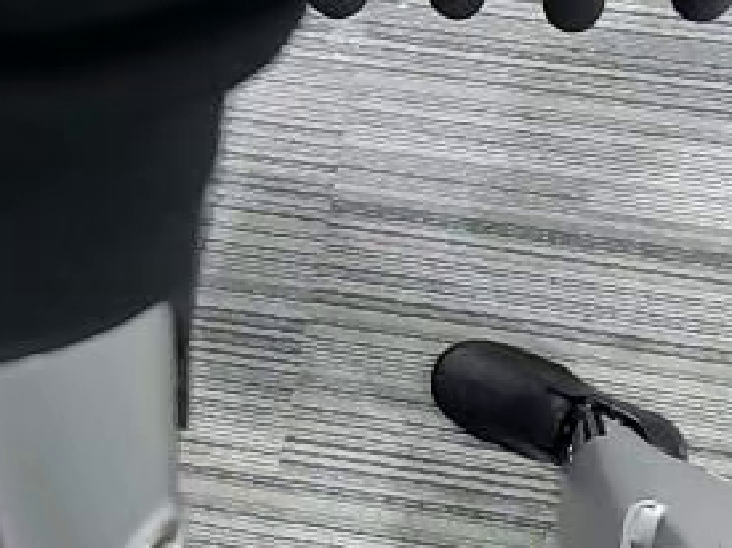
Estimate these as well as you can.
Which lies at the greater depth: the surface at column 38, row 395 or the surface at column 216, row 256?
The surface at column 216, row 256.

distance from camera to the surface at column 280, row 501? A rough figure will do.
Around 62 cm.

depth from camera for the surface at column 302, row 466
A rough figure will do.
Around 62 cm.

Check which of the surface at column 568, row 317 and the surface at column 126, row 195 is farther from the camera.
The surface at column 568, row 317.

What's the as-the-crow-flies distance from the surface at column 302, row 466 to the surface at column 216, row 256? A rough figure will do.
Around 16 cm.

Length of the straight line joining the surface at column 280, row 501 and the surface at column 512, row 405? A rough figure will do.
Around 18 cm.

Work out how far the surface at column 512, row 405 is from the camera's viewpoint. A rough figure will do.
Around 56 cm.

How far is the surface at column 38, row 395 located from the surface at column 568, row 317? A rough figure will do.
Around 54 cm.

